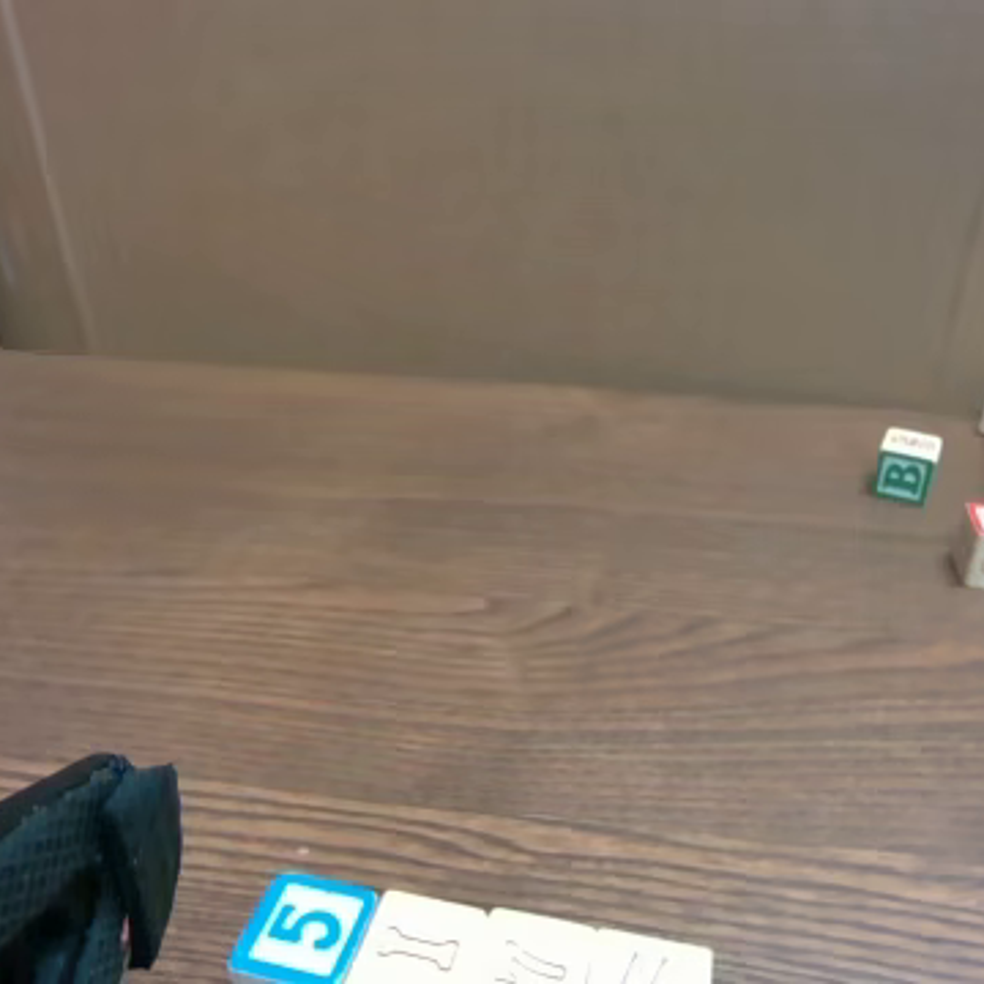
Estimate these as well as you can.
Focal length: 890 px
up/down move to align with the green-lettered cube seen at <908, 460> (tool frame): Down by 12.6cm.
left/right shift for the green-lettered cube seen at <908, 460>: Right by 18.3cm.
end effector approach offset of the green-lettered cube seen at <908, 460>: 37.6cm.
